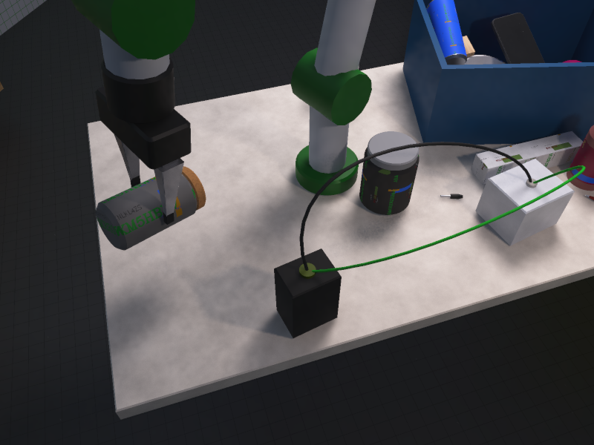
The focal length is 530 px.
1. Okay, the can seen at 448,30 versus the jar seen at 146,211: which one's closer to the camera? Reply in plain English.
Depth-wise, of the can seen at 448,30 and the jar seen at 146,211, the nearer is the jar.
2. Please verify whether the lens is less than 30 inches from the box seen at 525,152. Write 1 for yes and 0 for no.
0
3. Which one is farther, camera-wise: pixel 73,75 or pixel 441,300? Reply in plain English.
Between pixel 73,75 and pixel 441,300, the object deeper in the scene is pixel 73,75.
4. Tell me the distance between the camera and pixel 572,46. Reply in plain English.
Pixel 572,46 appears at a camera distance of 44.9 inches.
5. Could you estimate how far pixel 402,285 is from the camera? Reply in plain English.
Pixel 402,285 is at a depth of 31.8 inches.
6. What depth would a depth sensor at the camera report for pixel 82,110? Reply in plain English.
From the lens, pixel 82,110 is about 90.4 inches away.
7. Pixel 368,80 — depth? Reply in plain English.
From where the picture was taken, pixel 368,80 is about 31.3 inches away.
